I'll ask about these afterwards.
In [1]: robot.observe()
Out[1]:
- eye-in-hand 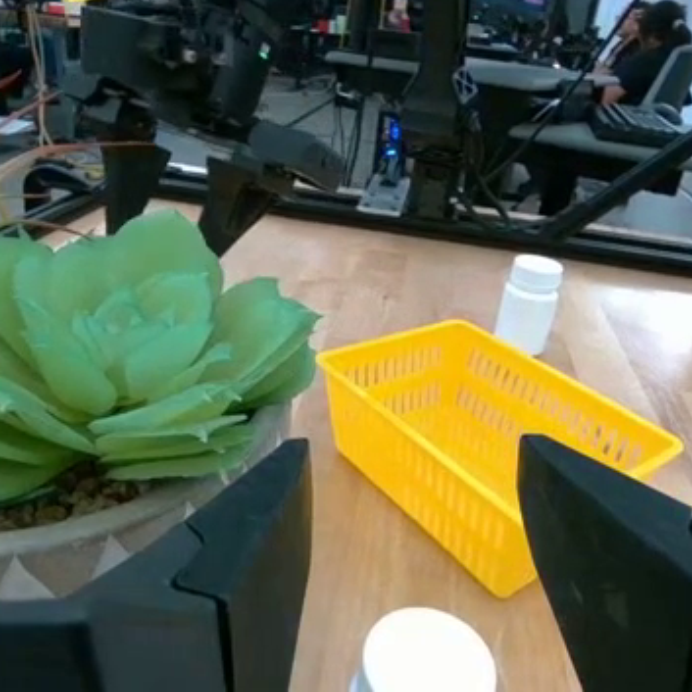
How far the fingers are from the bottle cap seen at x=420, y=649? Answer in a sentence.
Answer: The bottle cap seen at x=420, y=649 is located 7.4 cm from the end effector's fingertips.
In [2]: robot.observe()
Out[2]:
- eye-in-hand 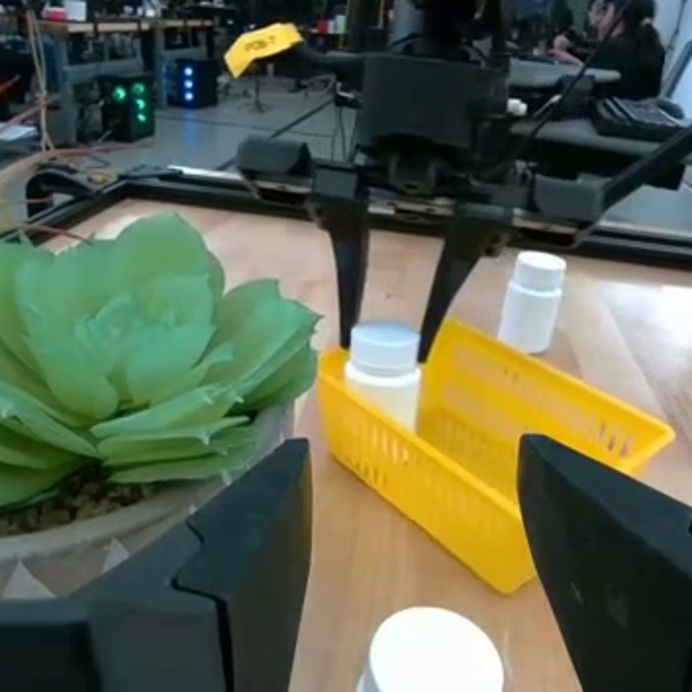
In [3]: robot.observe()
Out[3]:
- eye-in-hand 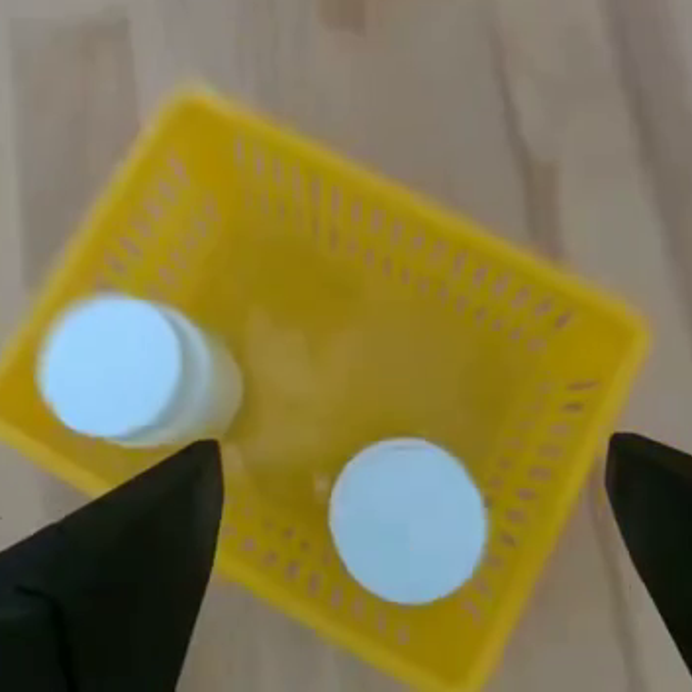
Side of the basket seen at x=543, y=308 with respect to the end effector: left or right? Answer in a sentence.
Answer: Relative to the end effector, the basket seen at x=543, y=308 falls on the right.
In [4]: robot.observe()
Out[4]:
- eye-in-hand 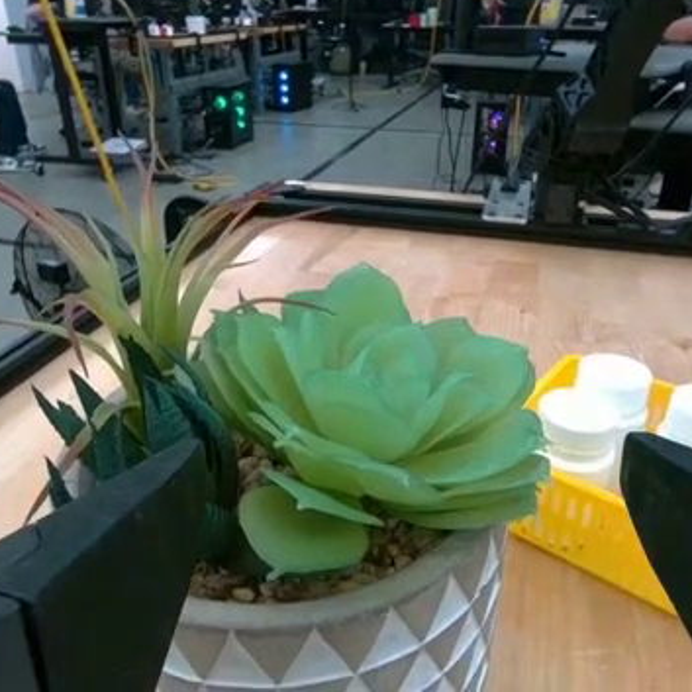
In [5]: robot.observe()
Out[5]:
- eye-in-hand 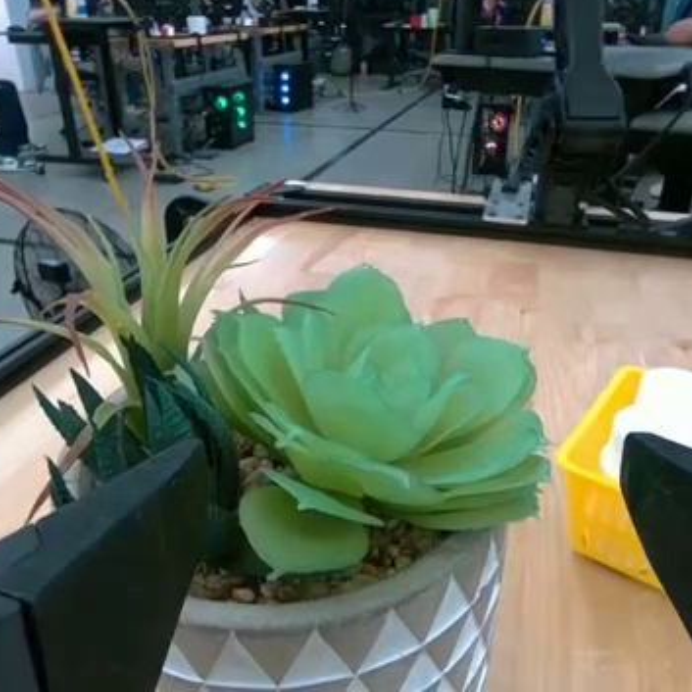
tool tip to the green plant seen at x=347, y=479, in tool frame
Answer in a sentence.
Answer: Getting the fingertips onto the green plant seen at x=347, y=479 requires moving 1.1 cm to the left, 1.9 cm down and 2.4 cm forward.
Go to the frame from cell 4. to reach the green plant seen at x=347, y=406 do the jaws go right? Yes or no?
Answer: no
